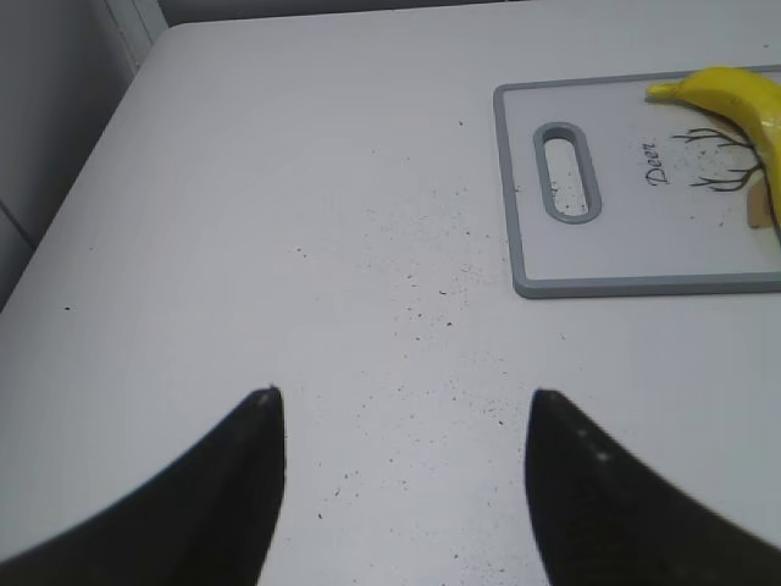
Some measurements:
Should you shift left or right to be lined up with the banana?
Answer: With respect to the fingers, the banana is located on the right.
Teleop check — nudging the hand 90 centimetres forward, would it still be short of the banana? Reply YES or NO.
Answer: NO
